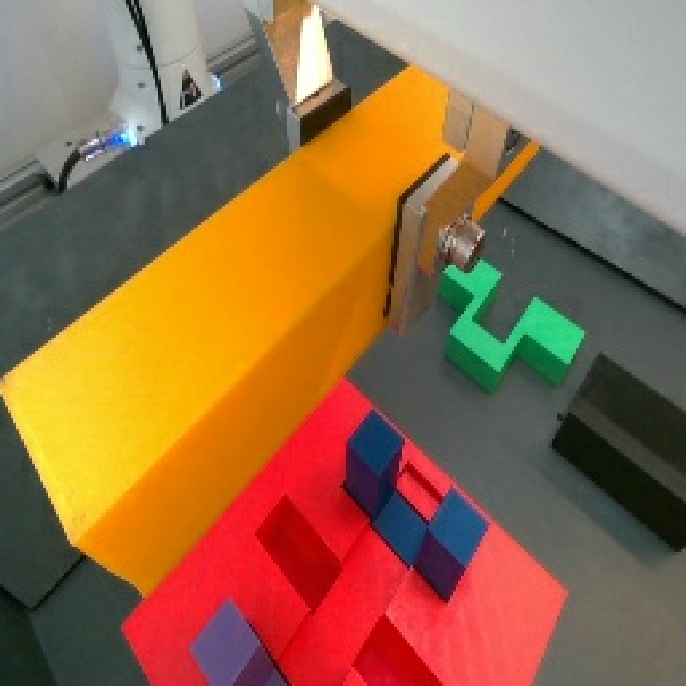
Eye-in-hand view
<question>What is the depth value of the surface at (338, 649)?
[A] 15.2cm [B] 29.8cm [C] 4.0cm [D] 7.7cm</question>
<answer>B</answer>
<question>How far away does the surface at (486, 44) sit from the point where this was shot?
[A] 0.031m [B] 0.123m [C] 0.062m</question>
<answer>C</answer>
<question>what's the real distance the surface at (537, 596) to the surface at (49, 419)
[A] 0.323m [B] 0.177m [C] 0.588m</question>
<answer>A</answer>
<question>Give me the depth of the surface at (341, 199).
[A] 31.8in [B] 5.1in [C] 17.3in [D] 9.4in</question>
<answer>B</answer>
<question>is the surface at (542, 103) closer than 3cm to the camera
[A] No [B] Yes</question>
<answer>A</answer>
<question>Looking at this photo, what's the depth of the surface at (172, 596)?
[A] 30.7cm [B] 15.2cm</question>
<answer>A</answer>
